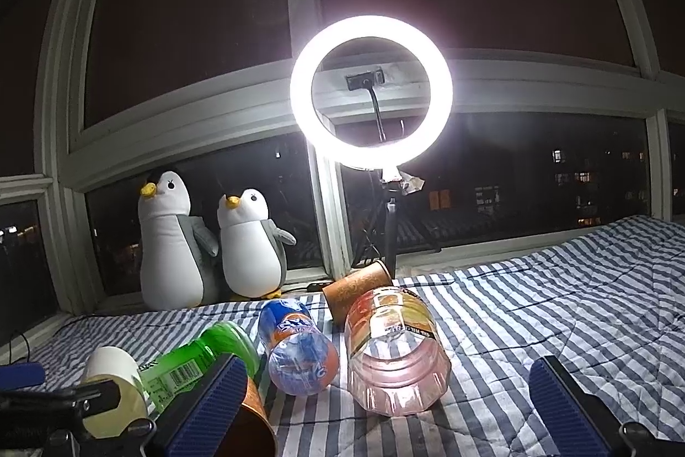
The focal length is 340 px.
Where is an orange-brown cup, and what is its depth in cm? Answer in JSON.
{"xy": [343, 292], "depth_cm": 42.4}
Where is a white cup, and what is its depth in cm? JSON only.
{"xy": [110, 362], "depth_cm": 23.3}
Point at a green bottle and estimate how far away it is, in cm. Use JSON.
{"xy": [175, 372], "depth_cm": 25.0}
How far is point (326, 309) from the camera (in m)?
0.50
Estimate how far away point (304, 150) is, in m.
0.66
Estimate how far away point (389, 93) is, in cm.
57.5
